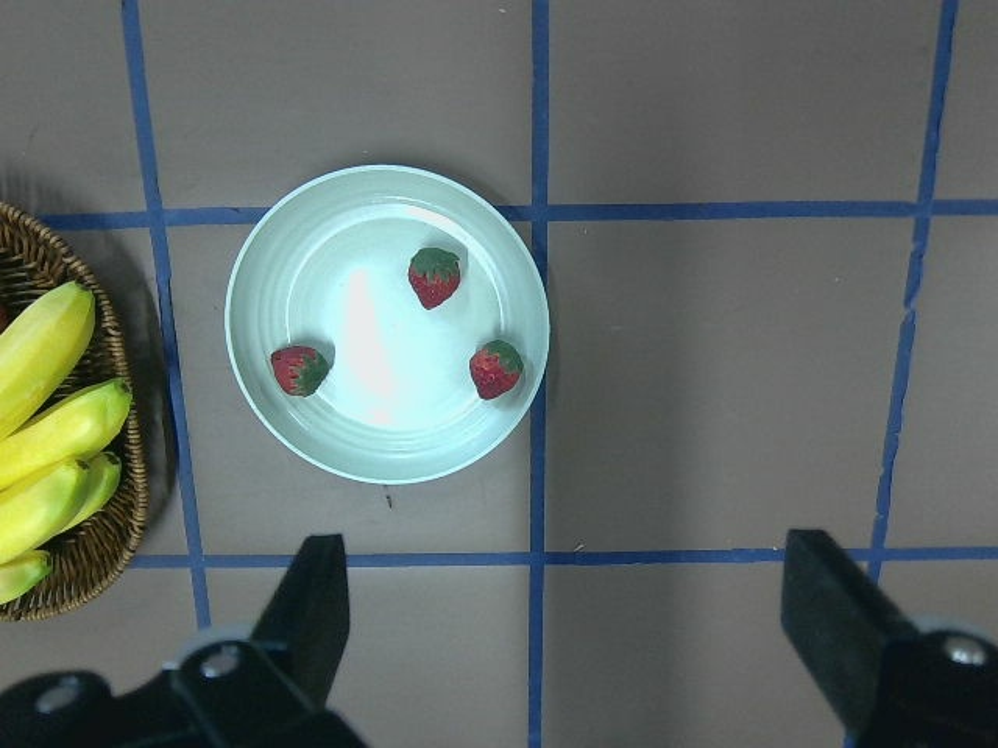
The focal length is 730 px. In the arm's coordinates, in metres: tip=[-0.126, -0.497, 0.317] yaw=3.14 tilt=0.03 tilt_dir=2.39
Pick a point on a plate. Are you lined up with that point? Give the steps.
Plate: pixel (396, 413)
Where the gripper would land: (530, 325)
Error right in the image ≈ -0.088 m
Error up in the image ≈ -0.060 m
Image right, in the arm's axes = (cos(yaw), sin(yaw)) = (cos(3.14), sin(3.14)) = (-1.000, 0.002)
Image up, in the arm's axes = (-sin(yaw), cos(yaw)) = (-0.002, -1.000)
Move = error right * image right + error up * image up = -0.088 * (-1.000, 0.002) + (-0.060) * (-0.002, -1.000) = (0.088, 0.060) m
New position = tip + move = (-0.126, -0.497) + (0.088, 0.060) = (-0.038, -0.437) m
Length of the move = sqrt(0.088^2 + 0.060^2) = 0.107 m
Lined up (within 0.02 m)? 0.107 >= 0.02, so no
